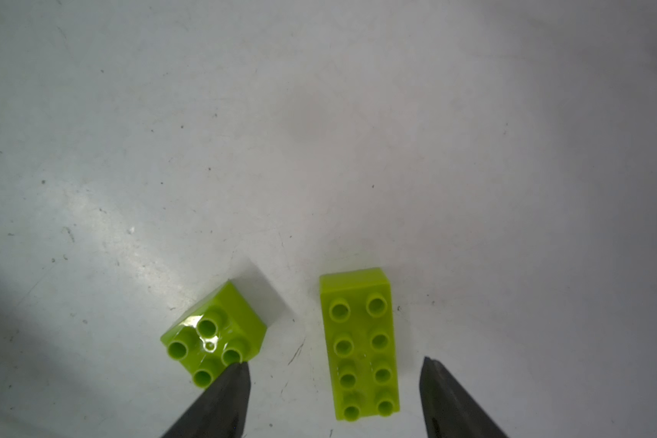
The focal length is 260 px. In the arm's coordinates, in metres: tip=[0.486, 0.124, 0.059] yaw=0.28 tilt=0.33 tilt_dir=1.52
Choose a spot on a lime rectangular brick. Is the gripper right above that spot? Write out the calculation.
Lime rectangular brick: pixel (217, 337)
Where the gripper would land: (329, 341)
Error right in the image ≈ -0.050 m
Error up in the image ≈ 0.003 m
Image right, in the arm's axes = (cos(yaw), sin(yaw)) = (cos(0.28), sin(0.28)) = (0.961, 0.276)
Image up, in the arm's axes = (-sin(yaw), cos(yaw)) = (-0.276, 0.961)
Move = error right × image right + error up × image up = -0.050 × (0.961, 0.276) + 0.003 × (-0.276, 0.961) = (-0.049, -0.011) m
New position = tip + move = (0.486, 0.124) + (-0.049, -0.011) = (0.437, 0.113) m
Length of the move = √((-0.049)² + (-0.011)²) = 0.050 m
Lined up (within 0.02 m)? 0.050 ≥ 0.02, so no
